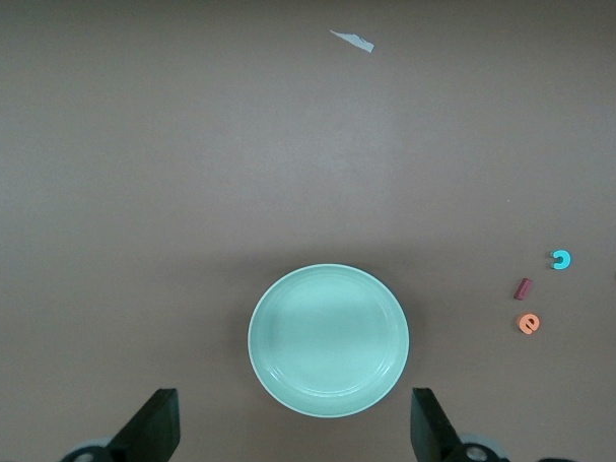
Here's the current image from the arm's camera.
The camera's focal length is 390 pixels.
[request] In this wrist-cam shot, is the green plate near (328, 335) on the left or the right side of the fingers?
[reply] Right.
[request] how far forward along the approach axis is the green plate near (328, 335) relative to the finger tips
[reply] 0.330 meters.
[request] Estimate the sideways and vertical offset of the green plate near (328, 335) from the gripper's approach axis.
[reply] 0.019 meters right / 0.078 meters down.
